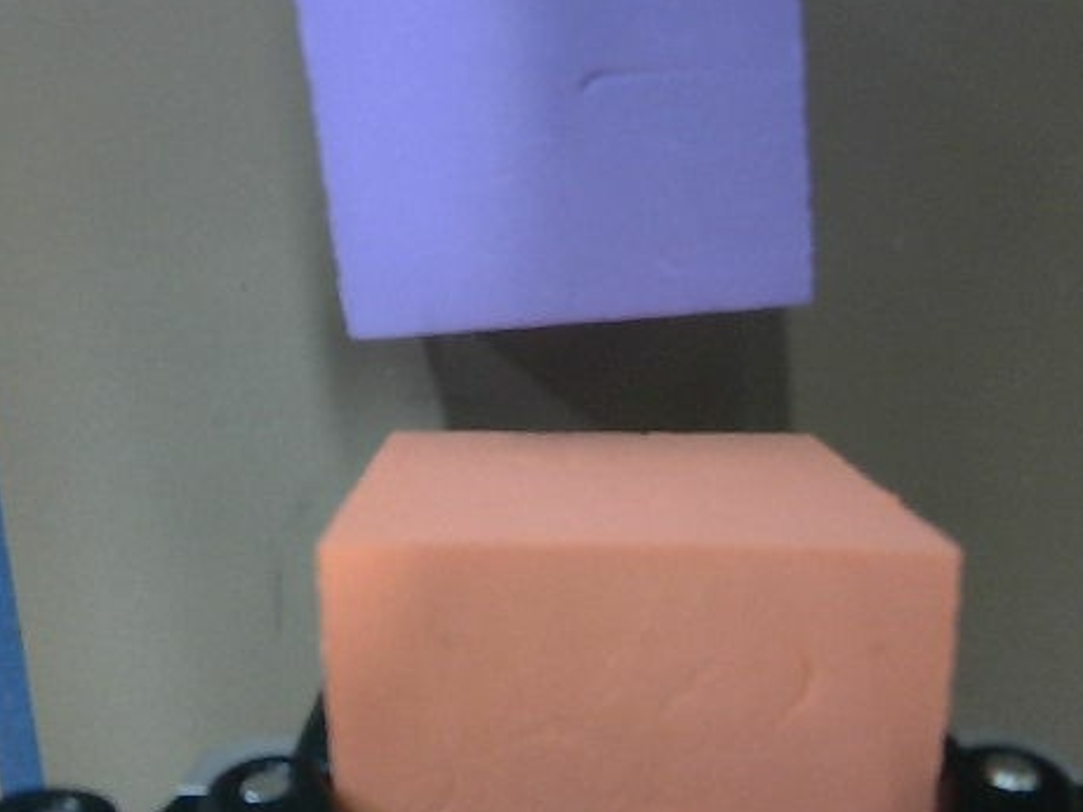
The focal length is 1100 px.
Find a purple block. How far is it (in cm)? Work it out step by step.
Location: (552, 27)
Edges: (314, 95), (800, 62)
Size in pixels = sqrt((800 - 314)**2 + (95 - 62)**2) = 487 px
Real size ~ 5.9 cm
Distance = focal length * real size / size in pixels = 1100 * 5.9 / 487 = 13.3 cm
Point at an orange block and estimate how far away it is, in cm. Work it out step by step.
Location: (636, 669)
Edges: (328, 701), (945, 701)
Size in pixels = 945 - 328 = 617 px
Real size ~ 5.9 cm
Distance = focal length * real size / size in pixels = 1100 * 5.9 / 617 = 10.5 cm
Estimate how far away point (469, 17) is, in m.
0.133
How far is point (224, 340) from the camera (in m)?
0.207
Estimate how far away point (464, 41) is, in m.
0.134
